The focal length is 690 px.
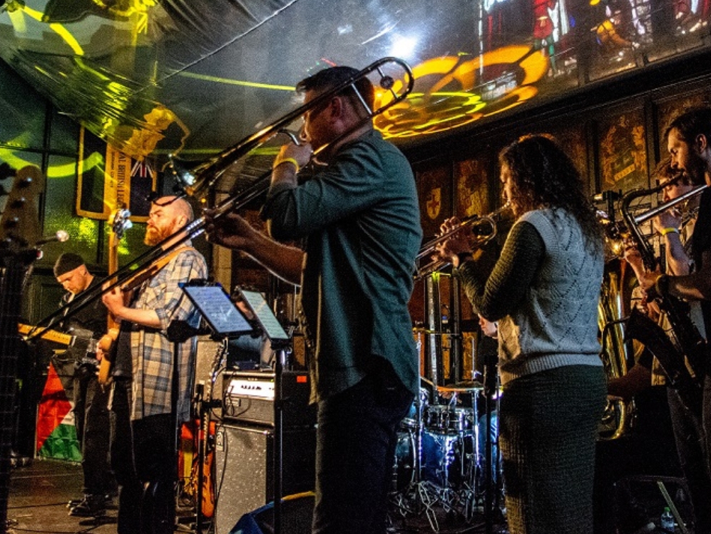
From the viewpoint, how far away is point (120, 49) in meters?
6.80

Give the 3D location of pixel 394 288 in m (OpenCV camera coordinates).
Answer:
(0.11, 0.06, 1.92)

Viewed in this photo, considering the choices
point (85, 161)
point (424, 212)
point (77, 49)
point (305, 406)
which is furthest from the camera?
point (85, 161)

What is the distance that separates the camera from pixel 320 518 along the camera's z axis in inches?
69.4

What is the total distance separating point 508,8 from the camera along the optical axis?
5117mm

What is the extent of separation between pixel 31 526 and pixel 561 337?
4.75 metres

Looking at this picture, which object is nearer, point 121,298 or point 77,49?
point 121,298

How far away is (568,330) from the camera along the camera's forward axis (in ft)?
7.41

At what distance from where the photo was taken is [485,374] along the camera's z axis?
3626 millimetres

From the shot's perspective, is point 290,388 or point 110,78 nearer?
point 290,388

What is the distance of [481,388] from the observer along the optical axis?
5.70 metres

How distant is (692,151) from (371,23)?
131 inches

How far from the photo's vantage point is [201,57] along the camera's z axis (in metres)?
6.39

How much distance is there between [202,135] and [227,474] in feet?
16.6

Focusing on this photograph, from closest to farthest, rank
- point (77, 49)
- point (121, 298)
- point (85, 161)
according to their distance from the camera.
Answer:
1. point (121, 298)
2. point (77, 49)
3. point (85, 161)

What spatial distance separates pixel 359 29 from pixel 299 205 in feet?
13.5

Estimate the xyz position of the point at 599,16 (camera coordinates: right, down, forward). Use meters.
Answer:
(1.88, -1.93, 5.22)

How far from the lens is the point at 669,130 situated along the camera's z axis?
2937mm

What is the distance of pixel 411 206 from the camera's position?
203 centimetres

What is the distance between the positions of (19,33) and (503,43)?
5.94 m

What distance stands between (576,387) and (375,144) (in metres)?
1.02

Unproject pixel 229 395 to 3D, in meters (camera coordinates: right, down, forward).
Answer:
(-0.85, 0.87, 4.78)

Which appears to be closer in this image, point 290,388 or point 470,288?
point 470,288
